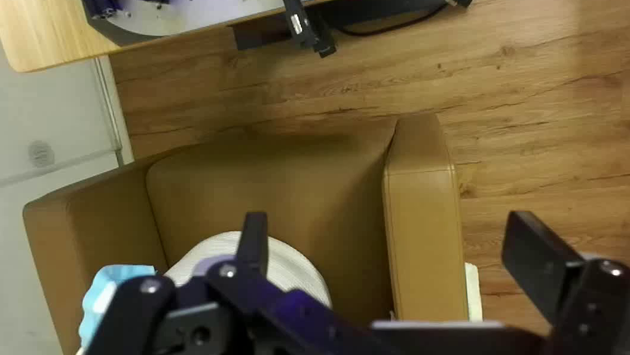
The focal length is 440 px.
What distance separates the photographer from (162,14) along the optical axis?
579mm

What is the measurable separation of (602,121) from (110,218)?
48.06 inches

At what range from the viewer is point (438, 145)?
0.731m

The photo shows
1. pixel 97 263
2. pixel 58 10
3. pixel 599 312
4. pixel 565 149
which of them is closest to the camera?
pixel 599 312

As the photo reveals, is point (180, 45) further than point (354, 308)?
Yes

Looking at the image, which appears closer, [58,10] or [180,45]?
[58,10]

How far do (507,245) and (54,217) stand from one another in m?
0.837

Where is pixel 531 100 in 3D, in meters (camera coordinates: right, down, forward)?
(0.578, -0.206, 1.190)

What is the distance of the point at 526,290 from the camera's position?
0.486 ft

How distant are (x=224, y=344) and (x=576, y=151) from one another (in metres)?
1.308

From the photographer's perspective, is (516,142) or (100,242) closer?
(100,242)

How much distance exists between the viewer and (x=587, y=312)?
3.65 inches

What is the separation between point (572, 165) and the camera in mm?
1208

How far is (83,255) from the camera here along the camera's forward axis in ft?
2.634

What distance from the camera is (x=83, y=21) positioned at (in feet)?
1.981

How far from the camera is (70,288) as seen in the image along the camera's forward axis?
0.820 meters

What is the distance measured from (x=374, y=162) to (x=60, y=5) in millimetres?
552

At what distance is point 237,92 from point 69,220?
0.722 m

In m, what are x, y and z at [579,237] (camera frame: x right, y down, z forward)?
(0.748, 0.172, 1.253)

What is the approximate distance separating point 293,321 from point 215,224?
904 mm

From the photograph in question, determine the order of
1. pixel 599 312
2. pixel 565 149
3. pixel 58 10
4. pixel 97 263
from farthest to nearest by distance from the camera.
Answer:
pixel 565 149 > pixel 97 263 > pixel 58 10 > pixel 599 312

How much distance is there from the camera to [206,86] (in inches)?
55.79

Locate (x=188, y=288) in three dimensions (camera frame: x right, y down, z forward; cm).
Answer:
(-3.4, 3.0, 11.7)
